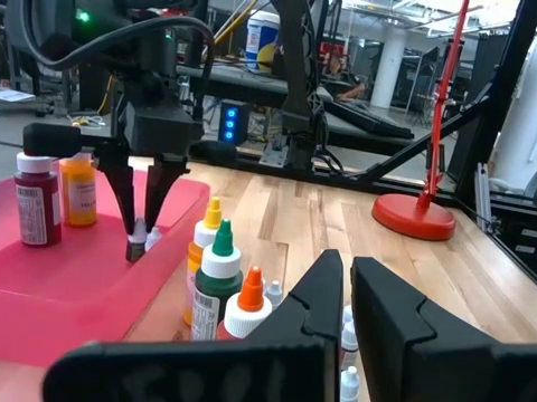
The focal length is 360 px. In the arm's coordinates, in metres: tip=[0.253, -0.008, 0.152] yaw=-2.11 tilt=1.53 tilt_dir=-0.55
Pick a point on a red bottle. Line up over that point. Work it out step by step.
Red bottle: at (38, 201)
Where the gripper would land: below the picture
Offset right in the picture ≈ -0.283 m
Offset up in the picture ≈ 0.253 m
Picture right, in the arm's axes = (cos(yaw), sin(yaw)) = (cos(-2.11), sin(-2.11)) = (-0.513, -0.858)
Picture up, in the arm's axes = (-sin(yaw), cos(yaw)) = (0.858, -0.513)
Move = offset right · picture right + offset up · picture up = -0.283 · (-0.513, -0.858) + 0.253 · (0.858, -0.513) = (0.362, 0.113) m
New position = tip + move = (0.253, -0.008) + (0.362, 0.113) = (0.615, 0.105) m
Distance to move = √(0.362² + 0.113²) = 0.379 m
Lined up to begin with (within 0.02 m)? 0.379 ≥ 0.02, so no
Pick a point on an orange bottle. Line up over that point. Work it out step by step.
Orange bottle: at (79, 191)
Where the gripper would land: below the picture
Offset right in the picture ≈ -0.272 m
Offset up in the picture ≈ 0.305 m
Picture right, in the arm's axes = (cos(yaw), sin(yaw)) = (cos(-2.11), sin(-2.11)) = (-0.513, -0.858)
Picture up, in the arm's axes = (-sin(yaw), cos(yaw)) = (0.858, -0.513)
Move = offset right · picture right + offset up · picture up = -0.272 · (-0.513, -0.858) + 0.305 · (0.858, -0.513) = (0.401, 0.077) m
New position = tip + move = (0.253, -0.008) + (0.401, 0.077) = (0.654, 0.069) m
Distance to move = √(0.401² + 0.077²) = 0.408 m
Lined up to begin with (within 0.02 m)? 0.408 ≥ 0.02, so no
